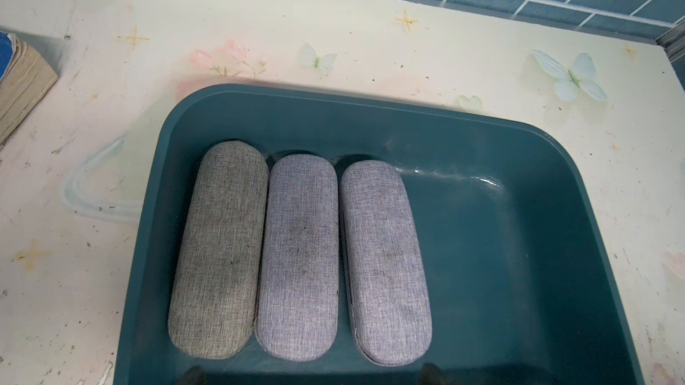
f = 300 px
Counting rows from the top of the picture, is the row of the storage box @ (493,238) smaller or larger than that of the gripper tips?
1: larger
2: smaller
2
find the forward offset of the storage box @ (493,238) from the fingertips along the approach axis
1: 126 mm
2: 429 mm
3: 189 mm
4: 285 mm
3
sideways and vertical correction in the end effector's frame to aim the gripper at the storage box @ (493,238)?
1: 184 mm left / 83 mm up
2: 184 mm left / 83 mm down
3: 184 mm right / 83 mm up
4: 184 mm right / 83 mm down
4
